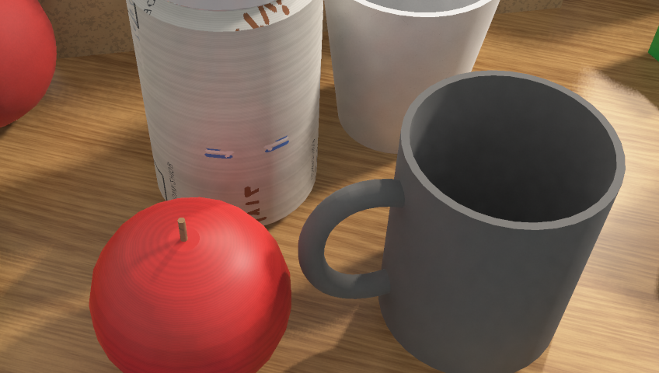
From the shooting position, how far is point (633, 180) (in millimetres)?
410

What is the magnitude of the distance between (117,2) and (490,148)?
0.714 ft

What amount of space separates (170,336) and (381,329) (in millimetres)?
103

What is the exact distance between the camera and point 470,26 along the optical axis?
352 mm

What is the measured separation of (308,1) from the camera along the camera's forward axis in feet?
0.99

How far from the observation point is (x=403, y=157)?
28.3 cm

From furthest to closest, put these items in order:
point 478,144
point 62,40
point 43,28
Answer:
1. point 62,40
2. point 43,28
3. point 478,144

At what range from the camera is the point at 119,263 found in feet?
0.94

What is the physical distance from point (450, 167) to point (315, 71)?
70mm

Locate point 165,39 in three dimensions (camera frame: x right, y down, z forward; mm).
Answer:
(-59, -53, 298)

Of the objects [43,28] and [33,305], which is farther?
[43,28]

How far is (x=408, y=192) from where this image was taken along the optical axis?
0.28 metres

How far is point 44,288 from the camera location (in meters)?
0.35

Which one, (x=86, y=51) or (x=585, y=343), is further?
(x=86, y=51)

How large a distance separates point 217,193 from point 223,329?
8.7 centimetres

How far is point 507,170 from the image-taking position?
1.140 ft

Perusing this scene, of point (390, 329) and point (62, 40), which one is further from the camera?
point (62, 40)

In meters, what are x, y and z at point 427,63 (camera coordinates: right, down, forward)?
(0.043, -0.054, 0.362)

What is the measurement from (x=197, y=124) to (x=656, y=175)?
0.764 ft

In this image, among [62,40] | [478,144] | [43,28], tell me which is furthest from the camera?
[62,40]

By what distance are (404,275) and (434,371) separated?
0.05 m

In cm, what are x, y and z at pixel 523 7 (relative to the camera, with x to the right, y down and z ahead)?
(11.7, -10.8, 49.8)

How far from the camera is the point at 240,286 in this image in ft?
0.93
